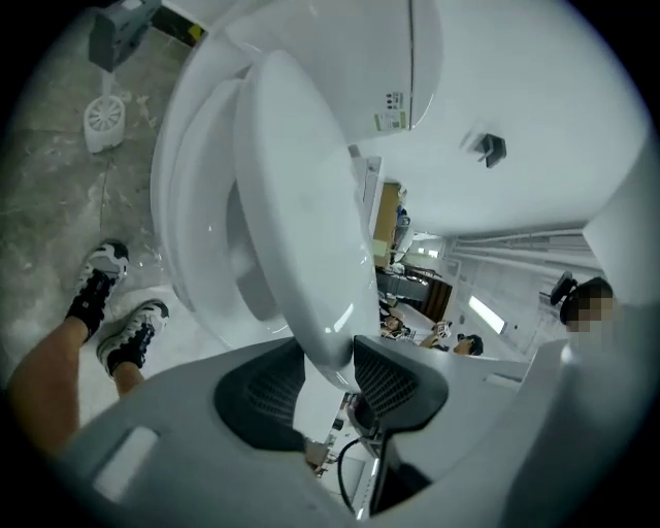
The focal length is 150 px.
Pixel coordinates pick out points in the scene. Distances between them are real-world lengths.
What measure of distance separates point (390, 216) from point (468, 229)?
95.56 inches

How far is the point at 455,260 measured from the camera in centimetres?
375.4

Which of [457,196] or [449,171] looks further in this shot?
[457,196]

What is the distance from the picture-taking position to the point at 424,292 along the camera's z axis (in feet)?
13.149

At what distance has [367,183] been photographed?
2.609 feet

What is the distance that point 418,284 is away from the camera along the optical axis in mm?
4059

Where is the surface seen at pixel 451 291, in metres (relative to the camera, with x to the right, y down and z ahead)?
(3.286, 0.860, 3.623)

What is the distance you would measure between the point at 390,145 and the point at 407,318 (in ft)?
16.690

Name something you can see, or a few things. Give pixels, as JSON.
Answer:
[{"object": "seat", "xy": [195, 226]}]

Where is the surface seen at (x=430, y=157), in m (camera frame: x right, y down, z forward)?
(0.639, -0.662, 0.796)

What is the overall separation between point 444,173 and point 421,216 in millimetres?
1760

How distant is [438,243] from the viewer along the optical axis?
15.674 ft

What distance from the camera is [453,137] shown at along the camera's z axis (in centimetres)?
54.7

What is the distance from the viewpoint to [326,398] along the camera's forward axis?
1674 mm

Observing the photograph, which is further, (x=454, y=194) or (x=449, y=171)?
(x=454, y=194)

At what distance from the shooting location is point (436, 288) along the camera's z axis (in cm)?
419.3

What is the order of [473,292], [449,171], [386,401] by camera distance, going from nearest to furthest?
[386,401], [449,171], [473,292]

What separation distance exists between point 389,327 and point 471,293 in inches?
99.42
